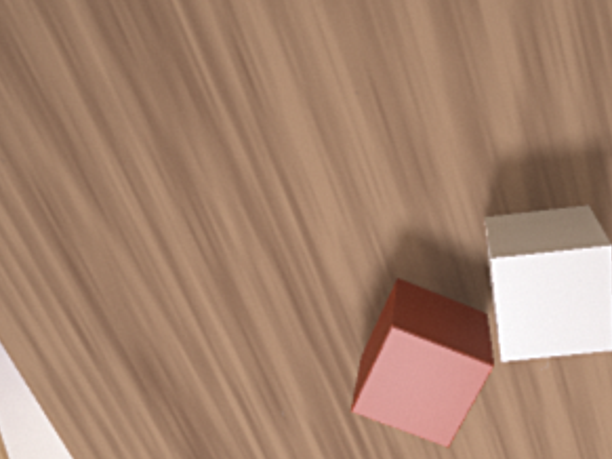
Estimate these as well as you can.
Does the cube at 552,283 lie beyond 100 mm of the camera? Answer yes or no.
Yes.
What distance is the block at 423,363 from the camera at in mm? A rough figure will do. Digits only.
267
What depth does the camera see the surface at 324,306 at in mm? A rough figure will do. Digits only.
314
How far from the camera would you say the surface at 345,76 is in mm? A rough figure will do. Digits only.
276
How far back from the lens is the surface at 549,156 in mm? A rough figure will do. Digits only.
272
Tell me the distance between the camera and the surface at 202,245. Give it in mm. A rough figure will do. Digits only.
313
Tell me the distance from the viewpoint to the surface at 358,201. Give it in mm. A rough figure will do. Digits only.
293
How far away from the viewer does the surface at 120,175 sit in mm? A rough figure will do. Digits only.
307
